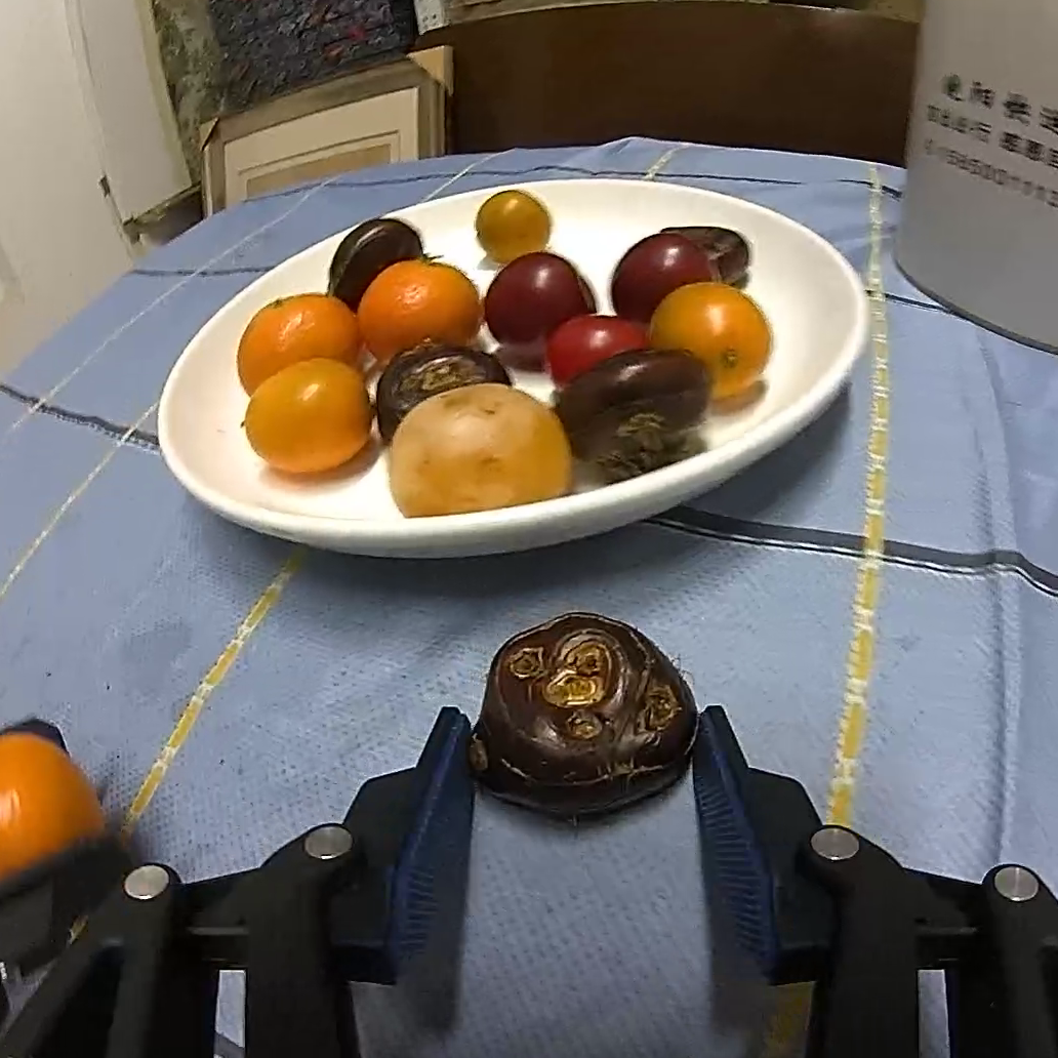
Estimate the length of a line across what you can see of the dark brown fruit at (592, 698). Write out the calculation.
Real size ≈ 3.9 cm
Edges: (563, 816), (613, 620)
Size in the image = √((613 - 563)² + (816 - 620)²) = 202 px
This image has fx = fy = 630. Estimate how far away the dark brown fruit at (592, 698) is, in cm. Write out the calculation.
Distance from the camera = focal length · real size / size in the image = 630 · 3.9 / 202 = 12.2 cm
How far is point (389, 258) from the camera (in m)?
0.204
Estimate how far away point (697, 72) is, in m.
0.774
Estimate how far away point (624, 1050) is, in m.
0.090
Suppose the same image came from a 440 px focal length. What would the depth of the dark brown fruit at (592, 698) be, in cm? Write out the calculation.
Distance from the camera = focal length · real size / size in the image = 440 · 3.9 / 202 = 8.5 cm
